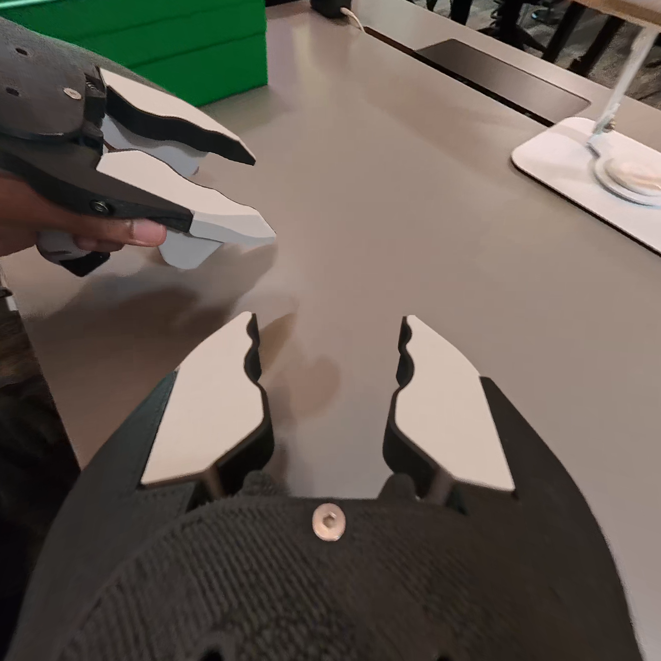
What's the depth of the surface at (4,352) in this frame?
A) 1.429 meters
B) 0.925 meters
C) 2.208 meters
B
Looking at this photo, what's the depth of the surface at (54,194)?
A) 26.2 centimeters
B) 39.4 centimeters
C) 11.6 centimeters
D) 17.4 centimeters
C
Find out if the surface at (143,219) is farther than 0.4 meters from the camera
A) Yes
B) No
B
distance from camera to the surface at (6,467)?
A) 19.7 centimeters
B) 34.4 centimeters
A
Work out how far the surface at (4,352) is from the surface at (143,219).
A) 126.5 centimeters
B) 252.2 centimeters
A
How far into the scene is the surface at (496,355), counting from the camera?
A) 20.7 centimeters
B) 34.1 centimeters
A
